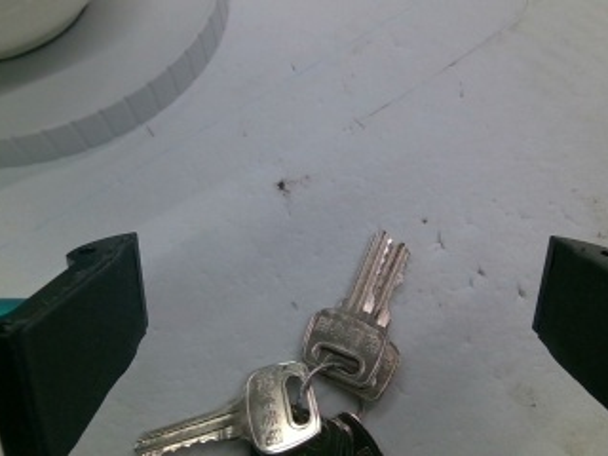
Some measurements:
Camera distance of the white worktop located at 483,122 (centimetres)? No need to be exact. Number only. 17
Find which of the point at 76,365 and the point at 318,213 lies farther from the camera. point at 318,213
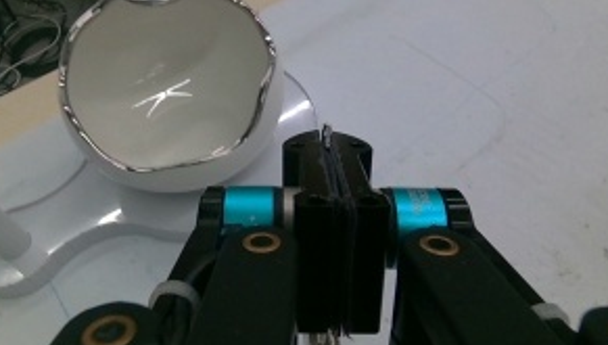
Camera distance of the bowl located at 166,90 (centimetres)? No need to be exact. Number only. 32
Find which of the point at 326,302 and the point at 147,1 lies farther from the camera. point at 147,1
